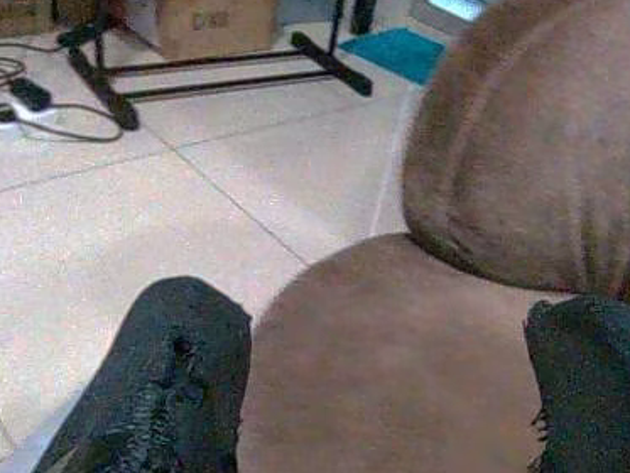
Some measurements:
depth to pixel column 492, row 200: 60.1 cm
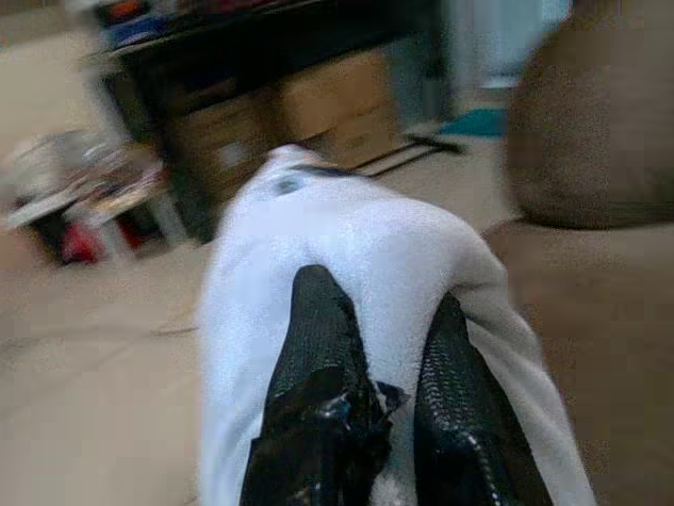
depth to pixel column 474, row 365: 6.3 cm
